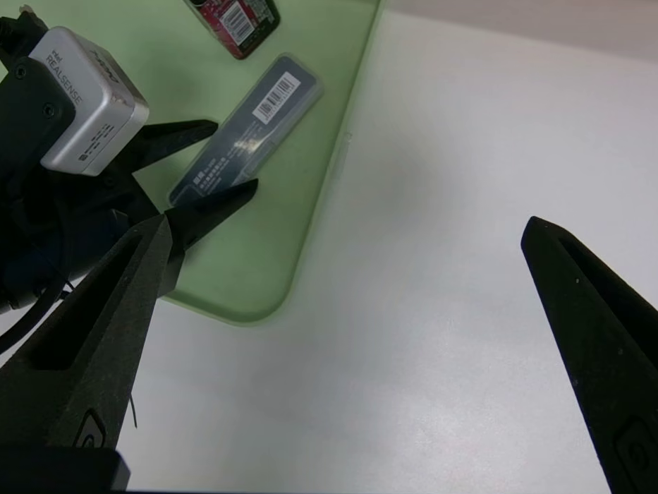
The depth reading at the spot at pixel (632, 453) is 3.0 in.
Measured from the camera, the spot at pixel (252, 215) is 12.0 in away.
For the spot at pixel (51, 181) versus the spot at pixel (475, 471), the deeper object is the spot at pixel (475, 471).
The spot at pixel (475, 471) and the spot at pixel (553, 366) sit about 3.1 in from each other.
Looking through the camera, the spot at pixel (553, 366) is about 10.8 in away.
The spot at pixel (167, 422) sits 12.0 in from the camera.
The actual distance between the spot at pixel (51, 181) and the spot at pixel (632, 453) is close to 8.6 in.
